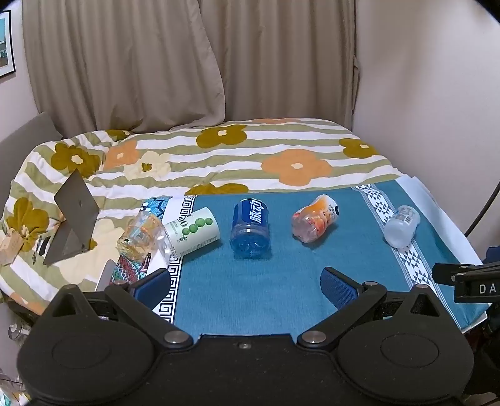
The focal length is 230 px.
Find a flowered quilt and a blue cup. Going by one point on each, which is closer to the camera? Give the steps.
Flowered quilt: at (219, 153), depth ~ 105.1 cm
Blue cup: at (250, 230), depth ~ 35.9 cm
Comparison: 35.9 < 105.1
Closer: blue cup
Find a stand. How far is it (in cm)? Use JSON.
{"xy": [73, 219], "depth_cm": 60.5}
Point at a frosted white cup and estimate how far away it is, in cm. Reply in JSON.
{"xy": [402, 226], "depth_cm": 34.9}
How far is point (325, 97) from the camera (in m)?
1.385
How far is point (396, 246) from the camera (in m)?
0.374
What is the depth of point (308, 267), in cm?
37.2
